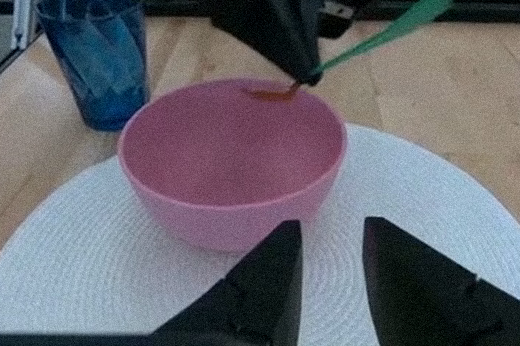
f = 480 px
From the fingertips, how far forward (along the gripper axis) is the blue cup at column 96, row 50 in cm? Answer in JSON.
{"result_cm": 30.5}
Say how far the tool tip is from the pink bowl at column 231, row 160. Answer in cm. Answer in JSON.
{"result_cm": 28.5}
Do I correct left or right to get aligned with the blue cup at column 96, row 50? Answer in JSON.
{"result": "left"}
